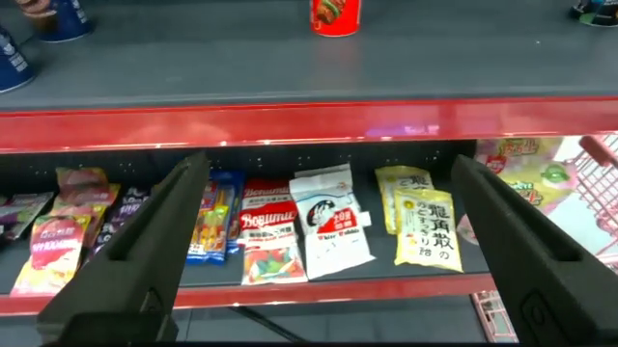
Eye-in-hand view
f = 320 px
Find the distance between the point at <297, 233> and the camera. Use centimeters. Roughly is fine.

65 centimeters

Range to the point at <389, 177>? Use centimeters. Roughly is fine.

76 centimeters

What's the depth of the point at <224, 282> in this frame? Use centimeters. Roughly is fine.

60 centimeters

